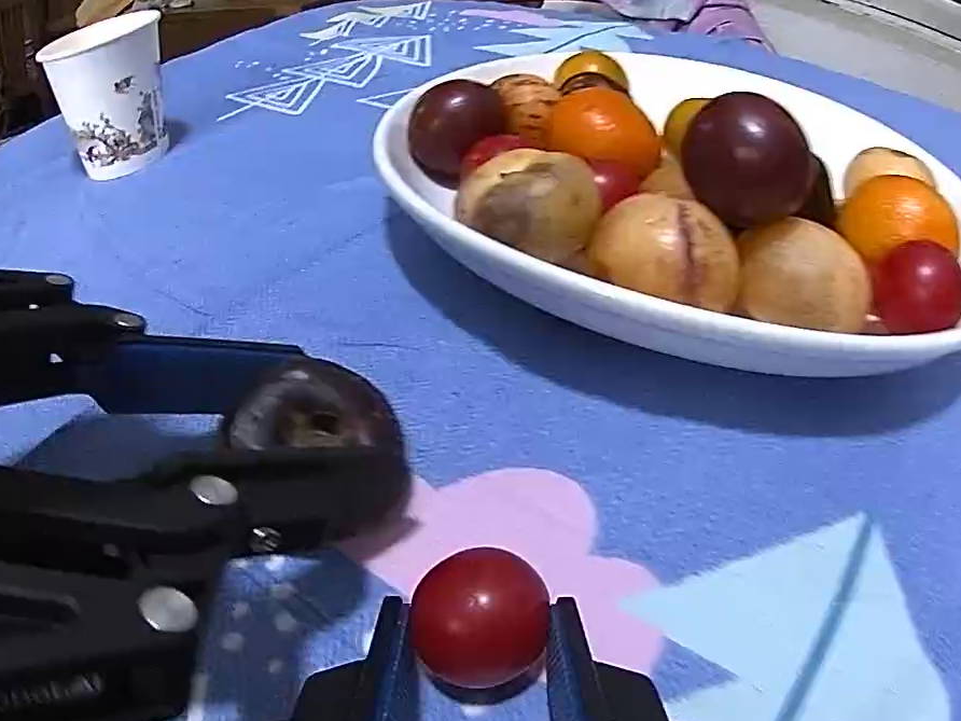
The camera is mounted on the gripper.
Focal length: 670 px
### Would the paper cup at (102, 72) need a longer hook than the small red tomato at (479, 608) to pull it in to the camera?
yes

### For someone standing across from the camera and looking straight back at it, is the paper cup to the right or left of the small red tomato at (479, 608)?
right

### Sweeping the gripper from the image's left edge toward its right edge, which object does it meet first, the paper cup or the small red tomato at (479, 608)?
the paper cup

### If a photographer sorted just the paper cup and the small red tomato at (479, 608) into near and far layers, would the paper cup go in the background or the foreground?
the background

